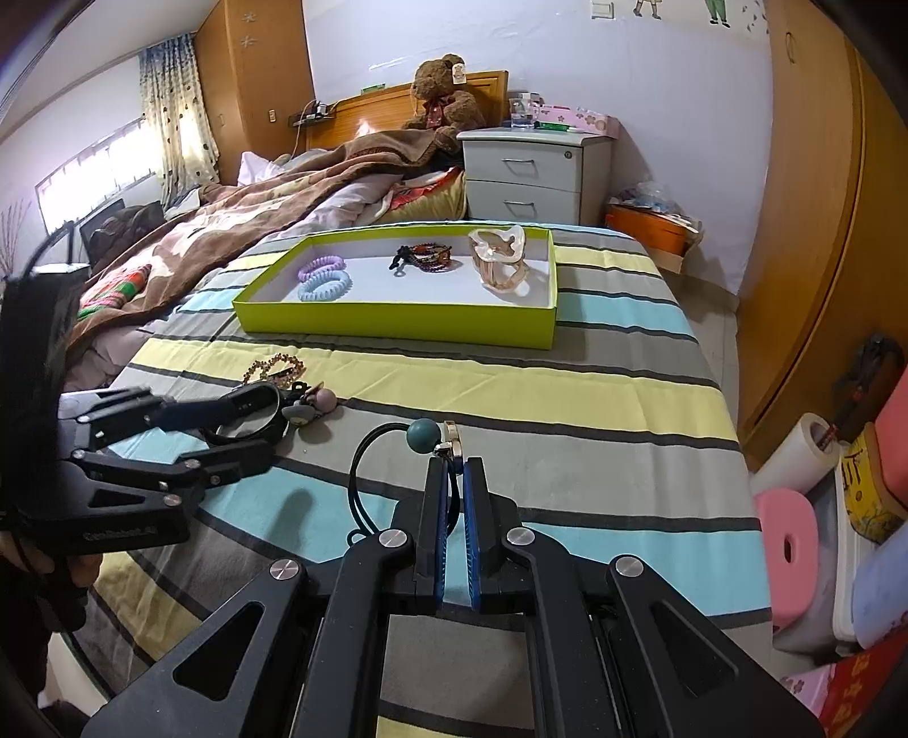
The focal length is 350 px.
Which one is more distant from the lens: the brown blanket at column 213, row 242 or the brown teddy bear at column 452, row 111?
the brown teddy bear
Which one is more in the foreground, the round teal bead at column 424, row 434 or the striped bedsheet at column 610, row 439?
the round teal bead
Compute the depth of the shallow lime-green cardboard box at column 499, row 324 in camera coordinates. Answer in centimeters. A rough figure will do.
about 23cm
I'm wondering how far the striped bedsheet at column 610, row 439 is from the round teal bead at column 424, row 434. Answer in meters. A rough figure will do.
about 0.11m
